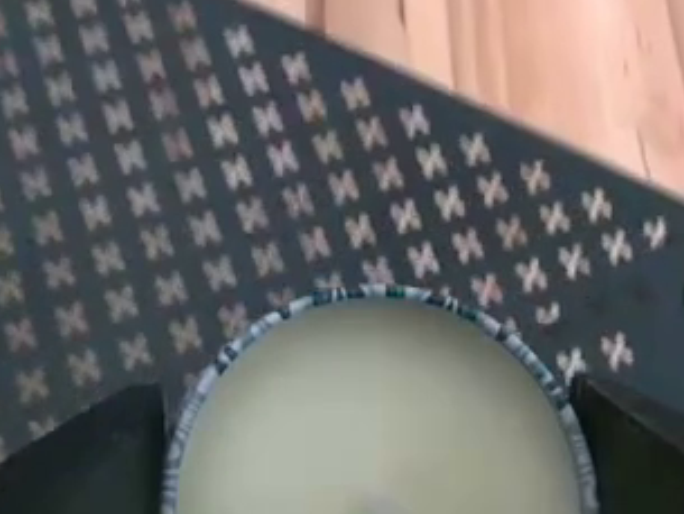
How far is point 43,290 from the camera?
15.7 cm

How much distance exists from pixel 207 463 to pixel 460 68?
29.6 centimetres

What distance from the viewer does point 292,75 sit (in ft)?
0.596

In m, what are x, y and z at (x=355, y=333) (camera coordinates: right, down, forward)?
(0.002, 0.011, 0.100)

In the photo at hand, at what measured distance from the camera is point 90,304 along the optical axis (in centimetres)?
15.7

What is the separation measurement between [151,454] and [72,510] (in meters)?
0.023

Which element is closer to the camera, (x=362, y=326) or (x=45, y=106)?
(x=362, y=326)

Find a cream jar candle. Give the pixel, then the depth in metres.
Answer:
[371,492], 0.094 metres

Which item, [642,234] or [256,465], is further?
[642,234]

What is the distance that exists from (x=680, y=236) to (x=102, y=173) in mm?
139

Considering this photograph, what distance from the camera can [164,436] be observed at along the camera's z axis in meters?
0.093

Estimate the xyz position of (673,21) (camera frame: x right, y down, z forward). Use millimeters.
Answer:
(166, -118, 378)

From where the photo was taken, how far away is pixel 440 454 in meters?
0.097

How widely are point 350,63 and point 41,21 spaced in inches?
3.07

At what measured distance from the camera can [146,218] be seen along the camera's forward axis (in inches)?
6.50

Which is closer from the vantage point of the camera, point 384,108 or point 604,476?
point 604,476

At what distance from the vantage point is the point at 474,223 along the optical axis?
174 mm

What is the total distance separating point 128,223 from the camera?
6.46 inches
